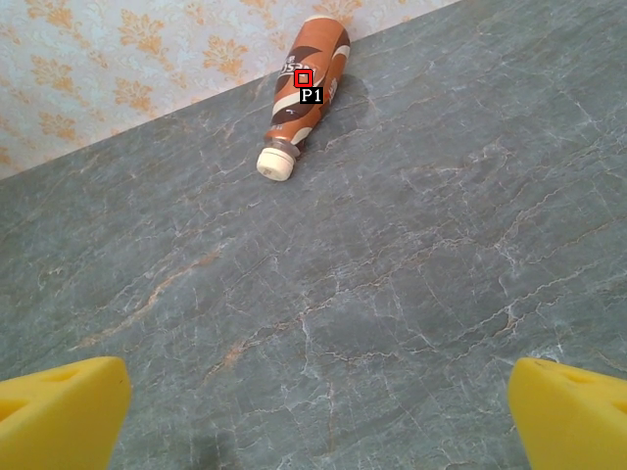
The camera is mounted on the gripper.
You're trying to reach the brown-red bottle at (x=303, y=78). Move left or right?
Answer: The lateral correction needed for the brown-red bottle at (x=303, y=78) is to the left.
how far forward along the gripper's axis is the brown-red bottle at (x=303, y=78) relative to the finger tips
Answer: Measured along the approach axis, the fingertips are short of the brown-red bottle at (x=303, y=78) by 12.1 inches.
